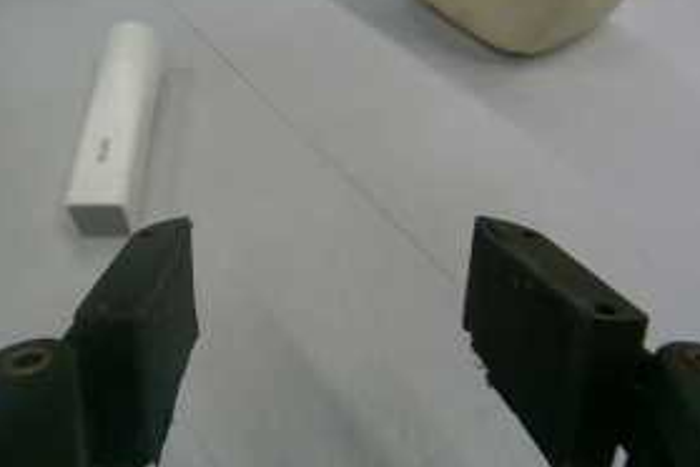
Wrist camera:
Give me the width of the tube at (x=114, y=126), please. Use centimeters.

2.2

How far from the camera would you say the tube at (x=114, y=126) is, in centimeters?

19.0

